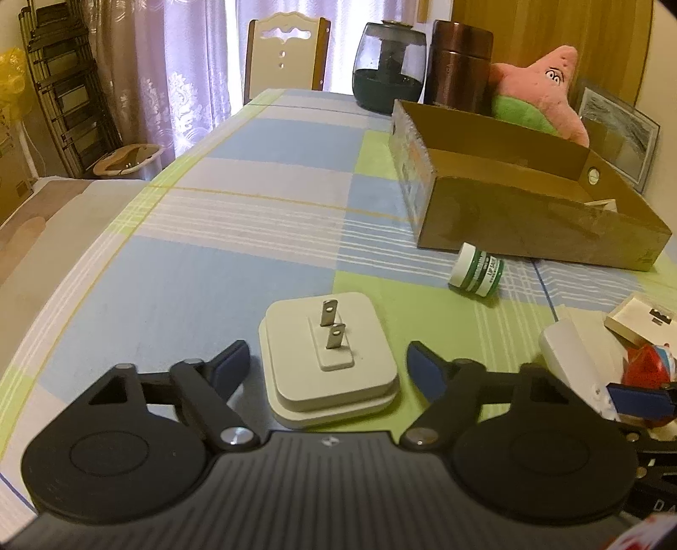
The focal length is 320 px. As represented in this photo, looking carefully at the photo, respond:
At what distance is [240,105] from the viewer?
1309 mm

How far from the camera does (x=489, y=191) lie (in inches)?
7.75

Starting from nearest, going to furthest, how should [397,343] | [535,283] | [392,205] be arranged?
[397,343] → [535,283] → [392,205]

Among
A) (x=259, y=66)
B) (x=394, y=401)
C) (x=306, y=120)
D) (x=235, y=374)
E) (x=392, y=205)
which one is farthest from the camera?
(x=259, y=66)

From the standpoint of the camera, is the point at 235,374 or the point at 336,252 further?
the point at 336,252

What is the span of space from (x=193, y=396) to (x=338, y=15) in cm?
150.8

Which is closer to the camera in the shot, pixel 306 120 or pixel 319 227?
pixel 319 227

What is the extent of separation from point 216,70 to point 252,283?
1490 millimetres

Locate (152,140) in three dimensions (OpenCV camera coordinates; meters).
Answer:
(-1.055, -0.759, 1.551)

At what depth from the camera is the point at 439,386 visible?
11.0 centimetres

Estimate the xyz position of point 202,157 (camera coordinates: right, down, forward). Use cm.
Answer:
(-14.8, -12.9, 32.9)

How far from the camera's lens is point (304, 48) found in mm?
943

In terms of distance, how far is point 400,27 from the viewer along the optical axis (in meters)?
0.390

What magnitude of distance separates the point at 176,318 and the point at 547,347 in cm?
22.4

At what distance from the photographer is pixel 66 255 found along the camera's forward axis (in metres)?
0.572

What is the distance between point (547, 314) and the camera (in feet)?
0.649

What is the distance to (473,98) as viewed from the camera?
0.441 m

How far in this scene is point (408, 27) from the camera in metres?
0.396

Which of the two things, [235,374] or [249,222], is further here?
[249,222]

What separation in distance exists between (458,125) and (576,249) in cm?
22.1

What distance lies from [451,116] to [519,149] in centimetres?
11.7

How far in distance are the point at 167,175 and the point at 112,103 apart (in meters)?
1.821

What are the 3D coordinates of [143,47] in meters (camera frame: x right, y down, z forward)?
(-0.973, -1.155, 1.128)
